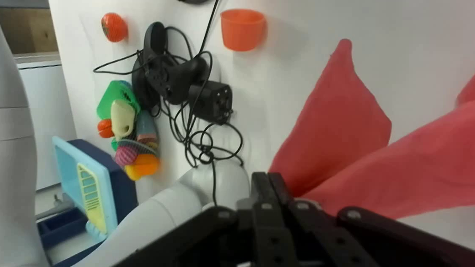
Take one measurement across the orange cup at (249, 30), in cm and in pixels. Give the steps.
Physical size ≈ 6.4 cm
Edges: (221, 30), (267, 30)
Apparent size = 267 − 221 = 46 px
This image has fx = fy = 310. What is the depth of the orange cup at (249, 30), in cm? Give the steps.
Depth = focal length × physical size / apparent size = 310 × 6.4 / 46 = 43.1 cm
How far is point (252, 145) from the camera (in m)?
0.503
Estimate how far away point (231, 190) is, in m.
0.514
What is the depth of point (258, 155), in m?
0.500
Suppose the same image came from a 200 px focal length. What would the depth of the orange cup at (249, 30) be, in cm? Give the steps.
Depth = focal length × physical size / apparent size = 200 × 6.4 / 46 = 27.8 cm
